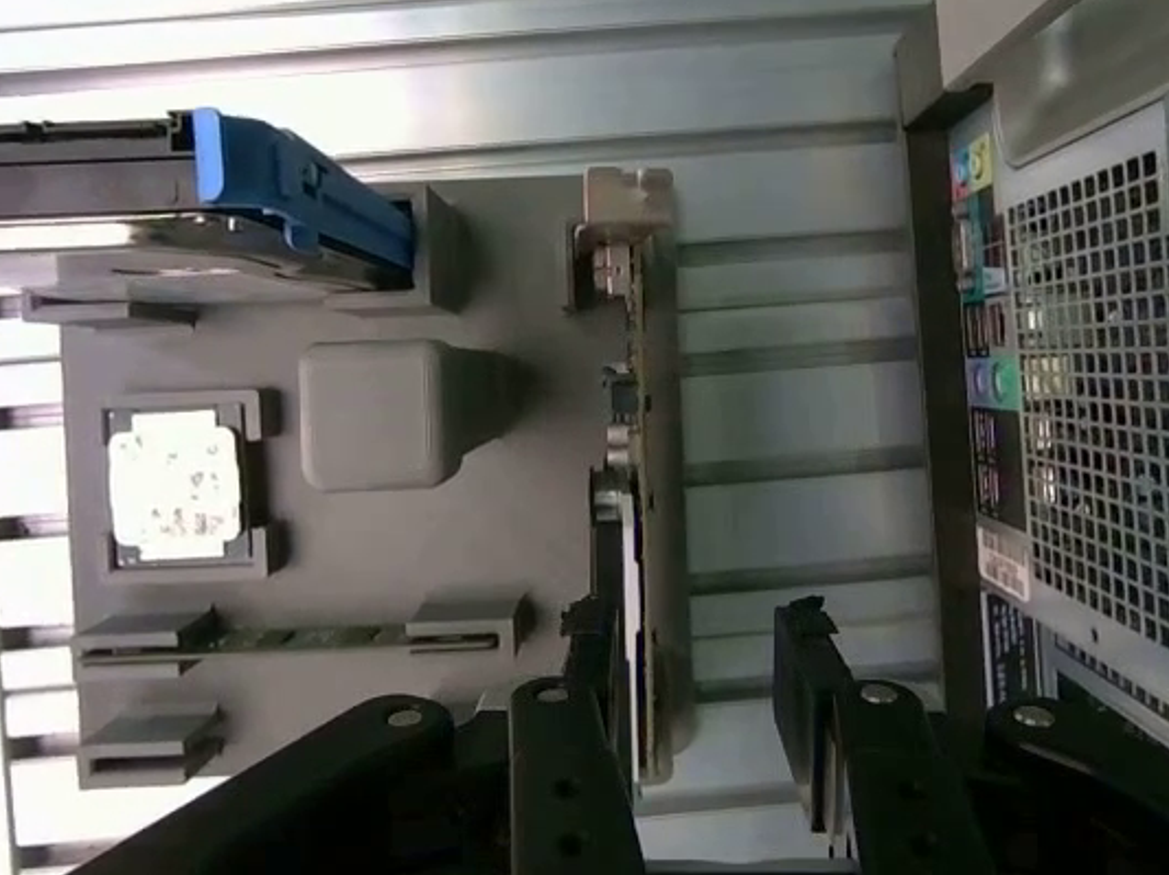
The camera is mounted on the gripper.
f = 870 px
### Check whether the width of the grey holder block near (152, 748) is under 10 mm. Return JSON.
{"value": false}

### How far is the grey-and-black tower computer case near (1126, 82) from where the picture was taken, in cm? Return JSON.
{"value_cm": 18.9}

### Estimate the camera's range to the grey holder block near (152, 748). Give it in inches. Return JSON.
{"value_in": 11.0}

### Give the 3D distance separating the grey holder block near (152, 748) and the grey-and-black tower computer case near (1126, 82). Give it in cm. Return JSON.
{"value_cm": 34.1}

